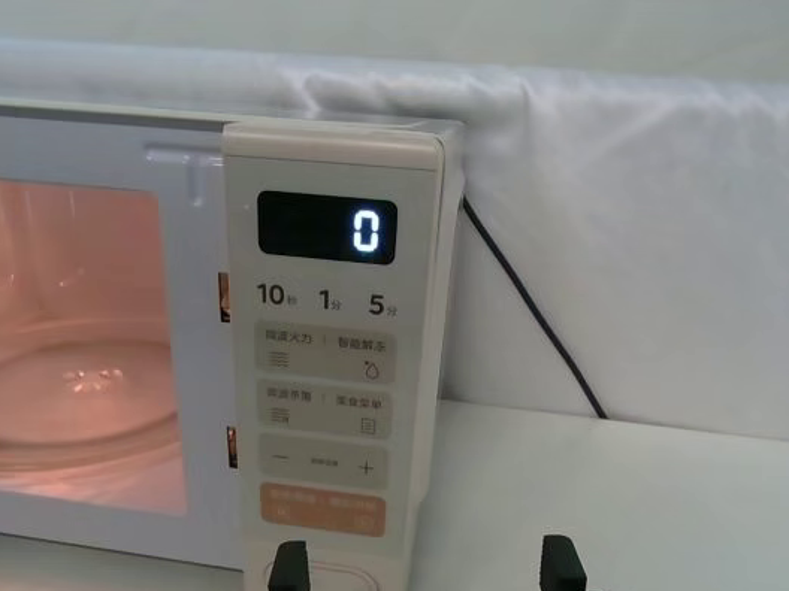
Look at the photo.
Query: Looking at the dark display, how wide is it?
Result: 0.9 inches wide.
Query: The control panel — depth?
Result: Its depth is about 9.8 inches.
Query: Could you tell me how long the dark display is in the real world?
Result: About 2.1 inches.
